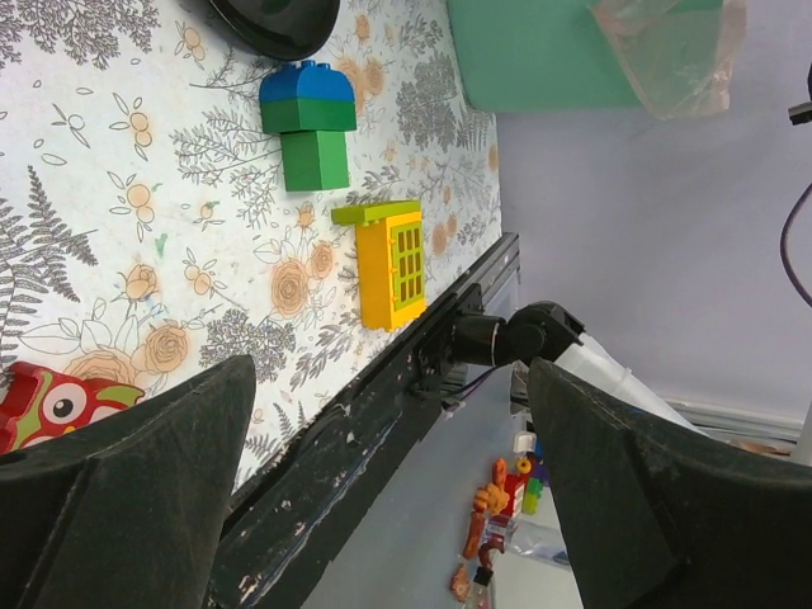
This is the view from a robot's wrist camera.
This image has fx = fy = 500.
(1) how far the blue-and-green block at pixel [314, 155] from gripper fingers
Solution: Around 0.220 m
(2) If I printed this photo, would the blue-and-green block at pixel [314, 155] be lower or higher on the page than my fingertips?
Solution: Higher
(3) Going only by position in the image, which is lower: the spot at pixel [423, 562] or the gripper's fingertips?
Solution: The spot at pixel [423, 562]
